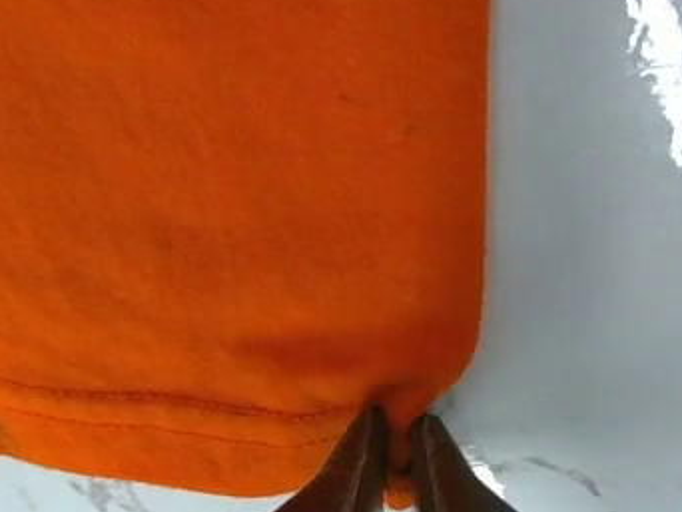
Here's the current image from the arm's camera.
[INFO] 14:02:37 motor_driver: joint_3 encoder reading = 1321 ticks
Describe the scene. A piece of orange fabric with a stitched hem lies on a pale, shiny surface with grey marbling. Two dark gripper fingers at the bottom of the view are pinching the cloth near its corner. Bright reflections show on the surface at the right.
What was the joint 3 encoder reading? The joint 3 encoder reading was 1321 ticks.
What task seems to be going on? Handling or folding cloth
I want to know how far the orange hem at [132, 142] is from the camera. 13.3 cm.
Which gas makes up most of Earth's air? Nitrogen
